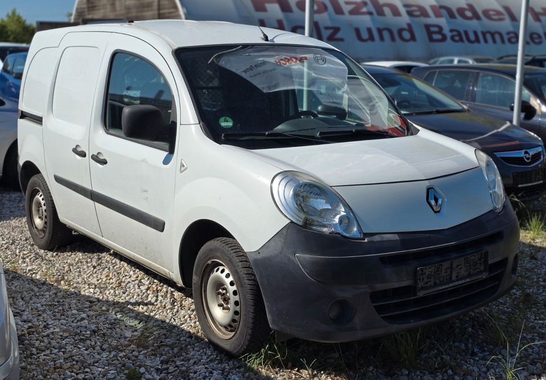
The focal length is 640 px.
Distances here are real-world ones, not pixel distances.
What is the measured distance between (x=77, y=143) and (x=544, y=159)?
4480 mm

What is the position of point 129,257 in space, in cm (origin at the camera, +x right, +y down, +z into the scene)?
(-97, 46, 438)

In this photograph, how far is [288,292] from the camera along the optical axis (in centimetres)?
304

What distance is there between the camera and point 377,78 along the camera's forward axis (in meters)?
7.73

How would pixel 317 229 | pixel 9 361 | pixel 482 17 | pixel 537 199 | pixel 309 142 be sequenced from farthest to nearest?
1. pixel 482 17
2. pixel 537 199
3. pixel 309 142
4. pixel 317 229
5. pixel 9 361

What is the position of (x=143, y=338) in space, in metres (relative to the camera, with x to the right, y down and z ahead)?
(-0.77, 0.88, 3.82)

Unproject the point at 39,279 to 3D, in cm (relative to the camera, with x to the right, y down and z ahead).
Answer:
(-176, 67, 487)

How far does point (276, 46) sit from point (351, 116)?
703 millimetres

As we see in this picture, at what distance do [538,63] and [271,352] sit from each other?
44.4ft

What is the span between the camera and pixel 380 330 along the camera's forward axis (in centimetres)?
307

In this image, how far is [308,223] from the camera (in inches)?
120

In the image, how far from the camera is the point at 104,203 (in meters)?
4.34

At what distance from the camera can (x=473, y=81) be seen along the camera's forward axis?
28.7 feet

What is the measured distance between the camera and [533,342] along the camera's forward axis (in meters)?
3.71

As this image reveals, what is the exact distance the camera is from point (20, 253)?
5.48 metres

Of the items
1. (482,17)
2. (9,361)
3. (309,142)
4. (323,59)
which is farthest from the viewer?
(482,17)

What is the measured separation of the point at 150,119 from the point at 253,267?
113 cm

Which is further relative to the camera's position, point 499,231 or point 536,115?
point 536,115

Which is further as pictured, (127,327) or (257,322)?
(127,327)

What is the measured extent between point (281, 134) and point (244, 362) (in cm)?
129

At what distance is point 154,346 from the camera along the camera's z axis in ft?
12.3

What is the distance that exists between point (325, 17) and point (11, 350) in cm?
2220

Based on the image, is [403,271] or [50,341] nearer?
[403,271]
